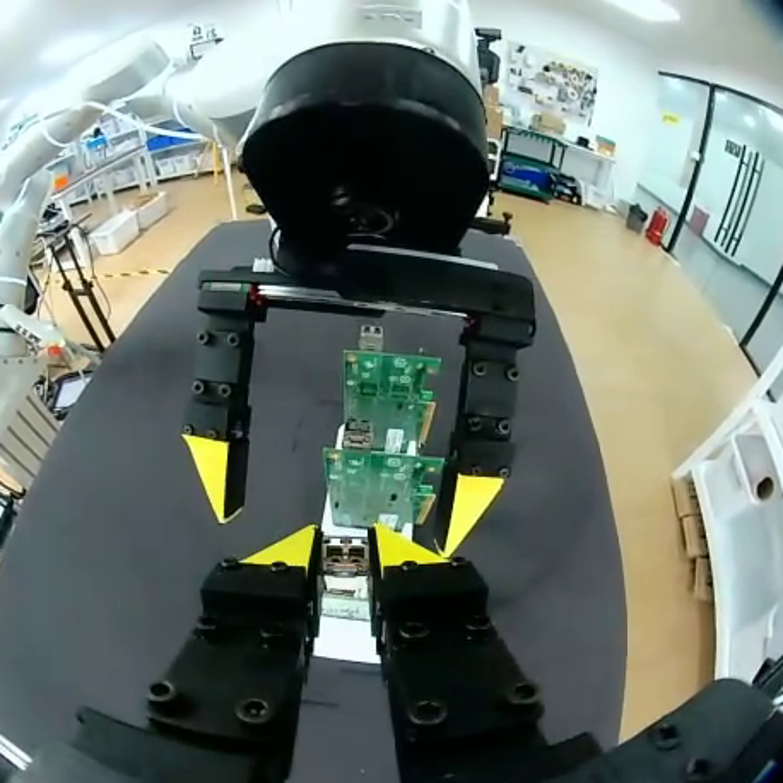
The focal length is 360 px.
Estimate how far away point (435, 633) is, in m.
0.066
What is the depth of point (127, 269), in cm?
216.3
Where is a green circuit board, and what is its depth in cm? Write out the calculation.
Location: (387, 394)
Opposite edges: (343, 398), (434, 406)
Size in pixels = sqrt((434 - 343)^2 + (406 - 398)^2) = 91 px
True size: about 6.8 cm
Distance from the camera = focal length * true size / size in pixels = 360 * 6.8 / 91 = 26.9 cm
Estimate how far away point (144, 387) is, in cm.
41.4
